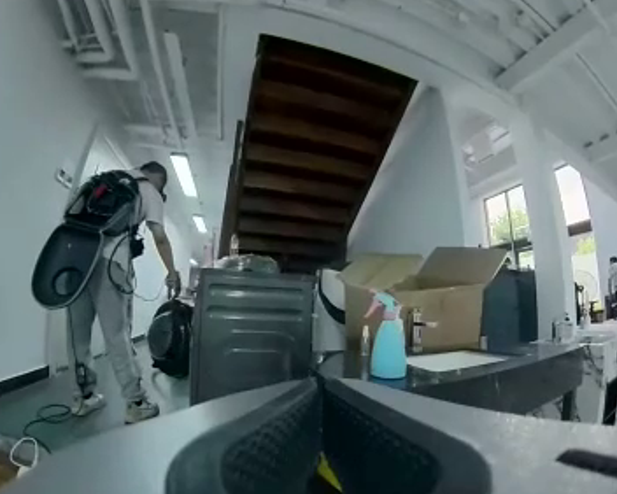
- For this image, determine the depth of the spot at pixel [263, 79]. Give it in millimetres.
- About 1824 millimetres.
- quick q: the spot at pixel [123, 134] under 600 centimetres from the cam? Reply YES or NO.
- YES.
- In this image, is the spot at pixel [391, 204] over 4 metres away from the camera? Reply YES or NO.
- NO.
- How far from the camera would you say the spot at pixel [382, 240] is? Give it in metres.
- About 2.410 metres.
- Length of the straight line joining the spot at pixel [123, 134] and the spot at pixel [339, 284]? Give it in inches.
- About 103.7 inches.
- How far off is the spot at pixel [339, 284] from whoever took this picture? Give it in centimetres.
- About 190.9 centimetres.
